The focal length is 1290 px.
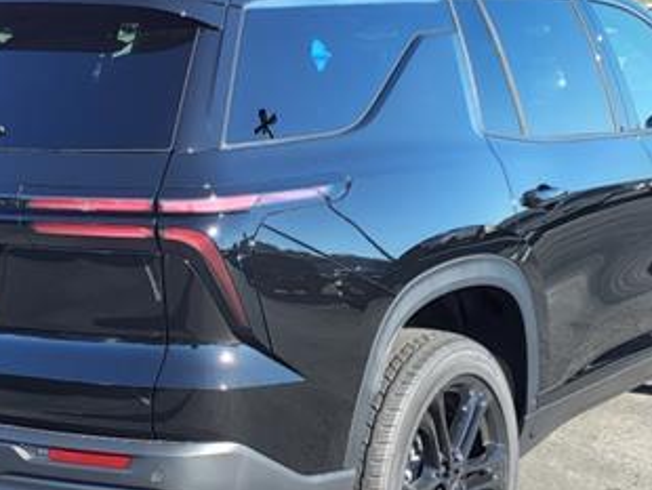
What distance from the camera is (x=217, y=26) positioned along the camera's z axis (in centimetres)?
305

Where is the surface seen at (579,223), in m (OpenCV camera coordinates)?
(0.80, -0.07, 4.15)

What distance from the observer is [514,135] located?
3.92m

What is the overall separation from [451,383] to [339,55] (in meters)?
0.94

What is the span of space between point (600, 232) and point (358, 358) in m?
1.41

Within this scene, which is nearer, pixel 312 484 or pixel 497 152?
pixel 312 484

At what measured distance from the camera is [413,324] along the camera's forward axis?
367 centimetres

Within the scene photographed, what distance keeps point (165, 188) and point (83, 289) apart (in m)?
0.31

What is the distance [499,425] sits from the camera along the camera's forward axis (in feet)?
12.5

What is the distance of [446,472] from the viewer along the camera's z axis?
3647 mm

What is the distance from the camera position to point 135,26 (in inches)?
121

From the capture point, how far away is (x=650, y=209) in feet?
15.1

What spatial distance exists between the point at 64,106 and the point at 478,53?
1.40m

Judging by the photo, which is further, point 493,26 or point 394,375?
point 493,26

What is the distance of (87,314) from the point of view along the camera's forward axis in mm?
2919

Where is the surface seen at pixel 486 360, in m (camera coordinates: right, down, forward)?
(0.45, 0.33, 3.68)

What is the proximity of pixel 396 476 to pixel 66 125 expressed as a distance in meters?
1.22

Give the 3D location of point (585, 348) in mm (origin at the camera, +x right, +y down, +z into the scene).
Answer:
(853, 340, 4304)

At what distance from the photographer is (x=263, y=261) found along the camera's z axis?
2.94 meters

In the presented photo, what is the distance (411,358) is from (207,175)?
0.85m
